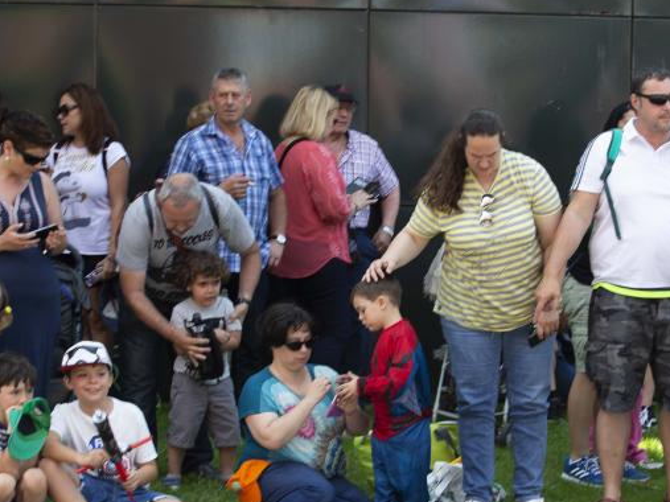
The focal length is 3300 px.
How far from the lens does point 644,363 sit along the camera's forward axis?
15673 millimetres

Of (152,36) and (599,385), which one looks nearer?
(599,385)

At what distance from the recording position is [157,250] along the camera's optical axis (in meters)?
17.0

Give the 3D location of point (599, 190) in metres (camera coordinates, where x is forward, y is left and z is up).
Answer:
(15.66, -1.26, 0.29)

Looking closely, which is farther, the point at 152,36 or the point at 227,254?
the point at 152,36

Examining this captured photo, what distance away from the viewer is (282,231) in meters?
18.7

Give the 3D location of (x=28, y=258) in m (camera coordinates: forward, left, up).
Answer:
(16.37, 1.52, -0.04)

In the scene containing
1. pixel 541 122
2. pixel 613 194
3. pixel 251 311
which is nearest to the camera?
pixel 613 194

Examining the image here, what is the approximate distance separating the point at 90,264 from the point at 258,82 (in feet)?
9.70

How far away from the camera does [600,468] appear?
17.0 meters

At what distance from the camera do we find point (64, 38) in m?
21.4

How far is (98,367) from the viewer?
1502cm

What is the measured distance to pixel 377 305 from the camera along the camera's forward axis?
15.3 m

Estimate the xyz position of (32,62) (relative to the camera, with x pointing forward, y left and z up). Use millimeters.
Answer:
(21375, 1956, 1217)

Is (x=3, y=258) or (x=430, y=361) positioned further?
(x=430, y=361)

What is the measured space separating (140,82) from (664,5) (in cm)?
354

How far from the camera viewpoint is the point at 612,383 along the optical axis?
1565 centimetres

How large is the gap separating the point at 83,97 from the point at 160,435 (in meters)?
2.00

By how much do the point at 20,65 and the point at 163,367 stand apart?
2.18 meters

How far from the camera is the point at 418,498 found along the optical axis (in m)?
15.1

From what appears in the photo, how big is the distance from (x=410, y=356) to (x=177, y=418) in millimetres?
2158

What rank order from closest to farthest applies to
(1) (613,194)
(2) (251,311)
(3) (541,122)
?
1. (1) (613,194)
2. (2) (251,311)
3. (3) (541,122)

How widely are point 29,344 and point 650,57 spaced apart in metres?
6.87
